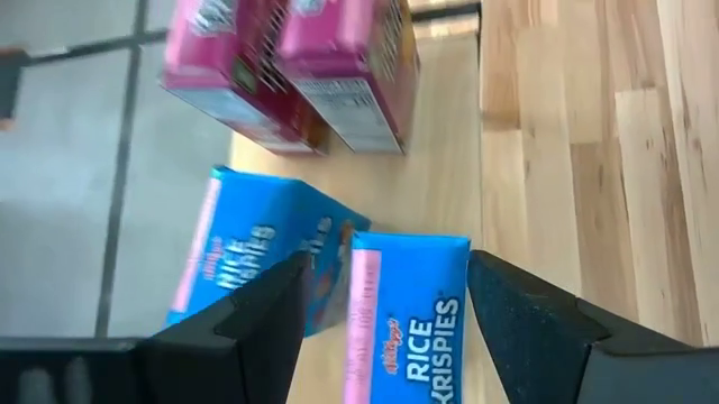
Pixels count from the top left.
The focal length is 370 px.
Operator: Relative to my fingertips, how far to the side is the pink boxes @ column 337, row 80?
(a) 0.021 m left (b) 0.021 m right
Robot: (a) 0.021 m left
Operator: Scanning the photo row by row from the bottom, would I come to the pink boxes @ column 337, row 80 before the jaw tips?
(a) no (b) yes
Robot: (a) no
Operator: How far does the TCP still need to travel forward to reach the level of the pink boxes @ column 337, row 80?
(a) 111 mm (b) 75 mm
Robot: (b) 75 mm
